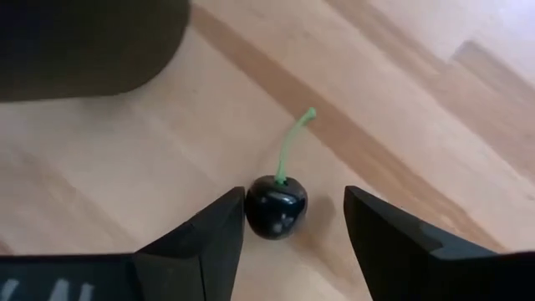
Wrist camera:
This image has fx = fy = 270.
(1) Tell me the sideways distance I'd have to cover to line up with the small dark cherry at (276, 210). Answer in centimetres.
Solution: 0.9 cm to the left
